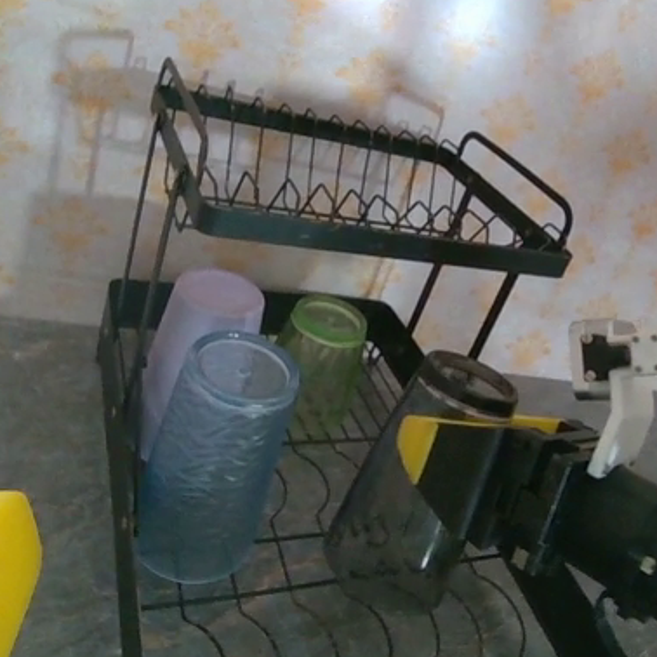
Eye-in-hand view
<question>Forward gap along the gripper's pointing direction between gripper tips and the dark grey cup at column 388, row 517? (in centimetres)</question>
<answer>21.7cm.</answer>
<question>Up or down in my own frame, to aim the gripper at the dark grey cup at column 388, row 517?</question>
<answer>Down.</answer>
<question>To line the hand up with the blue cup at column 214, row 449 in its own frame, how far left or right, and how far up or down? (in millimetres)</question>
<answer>Left by 90mm and down by 173mm.</answer>
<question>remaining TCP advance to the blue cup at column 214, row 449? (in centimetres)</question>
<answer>21.4cm.</answer>
